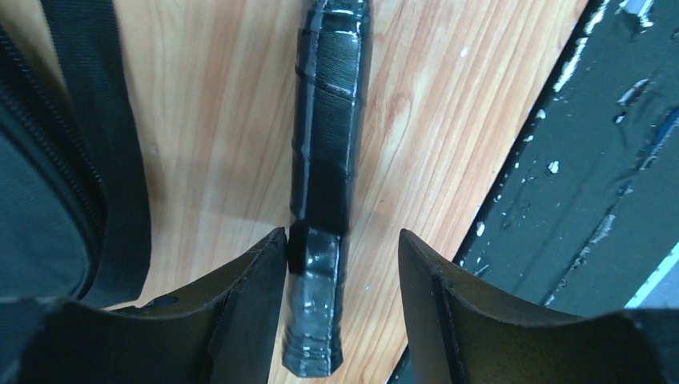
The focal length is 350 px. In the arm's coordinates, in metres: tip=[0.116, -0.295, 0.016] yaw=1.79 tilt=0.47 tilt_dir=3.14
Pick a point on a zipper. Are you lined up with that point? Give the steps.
Zipper: pixel (29, 102)
Spot straight below the gripper: (342, 235)
Offset right in the image ≈ -0.097 m
Offset up in the image ≈ 0.061 m
Image right, in the arm's axes = (cos(yaw), sin(yaw)) = (cos(1.79), sin(1.79)) = (-0.217, 0.976)
Image up, in the arm's axes = (-sin(yaw), cos(yaw)) = (-0.976, -0.217)
Move = offset right × image right + offset up × image up = -0.097 × (-0.217, 0.976) + 0.061 × (-0.976, -0.217) = (-0.038, -0.108) m
Target = tip + move = (0.116, -0.295) + (-0.038, -0.108) = (0.078, -0.403) m
Distance to move = √((-0.038)² + (-0.108)²) = 0.114 m
Lined up (within 0.02 m)? 0.114 ≥ 0.02, so no
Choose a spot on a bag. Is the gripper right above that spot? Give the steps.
Bag: pixel (74, 195)
Spot straight below the gripper: (342, 235)
Offset right in the image ≈ -0.089 m
Offset up in the image ≈ 0.031 m
Image right, in the arm's axes = (cos(yaw), sin(yaw)) = (cos(1.79), sin(1.79)) = (-0.217, 0.976)
Image up, in the arm's axes = (-sin(yaw), cos(yaw)) = (-0.976, -0.217)
Move = offset right × image right + offset up × image up = -0.089 × (-0.217, 0.976) + 0.031 × (-0.976, -0.217) = (-0.011, -0.094) m
Target = tip + move = (0.116, -0.295) + (-0.011, -0.094) = (0.105, -0.389) m
Distance to move = √((-0.011)² + (-0.094)²) = 0.095 m
Lined up (within 0.02 m)? 0.095 ≥ 0.02, so no
